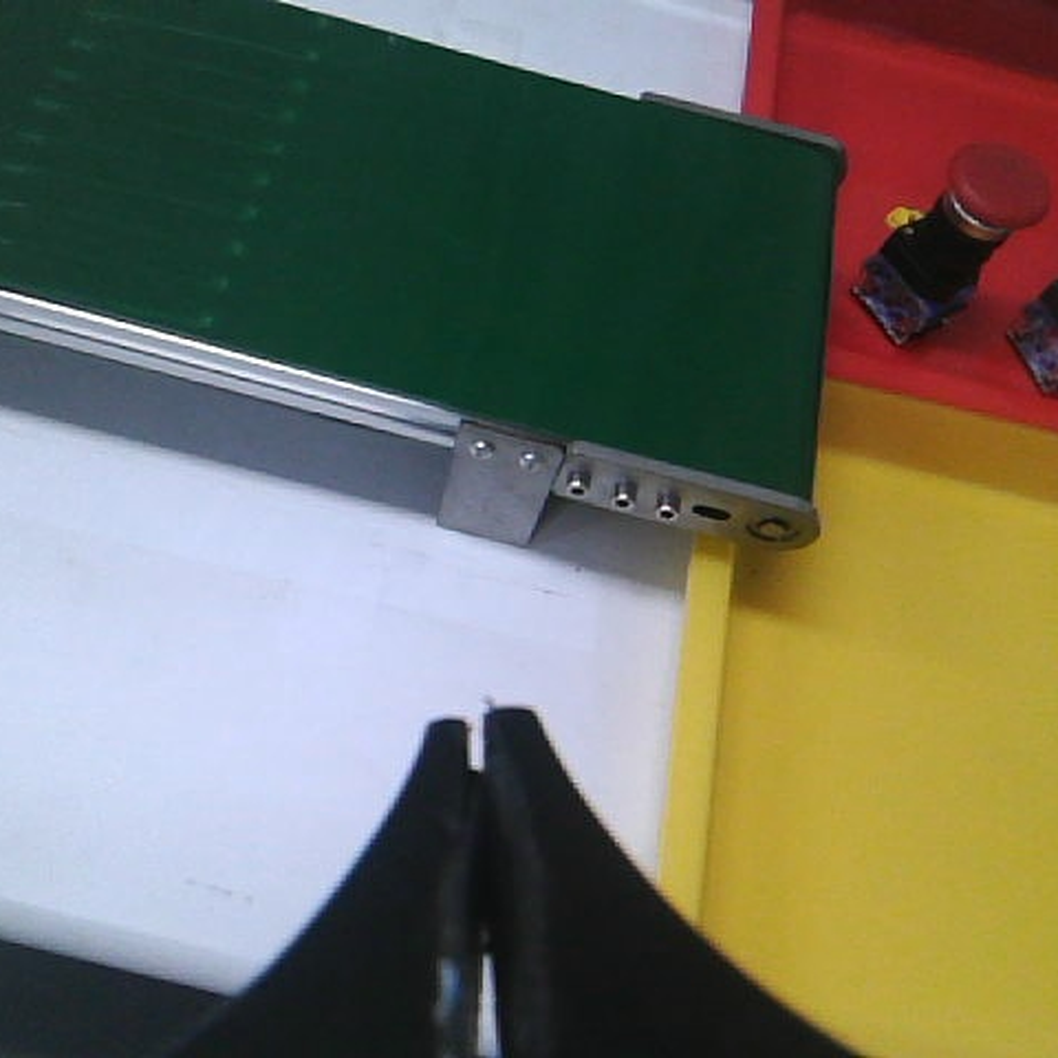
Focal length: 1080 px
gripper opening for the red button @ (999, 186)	36 millimeters.
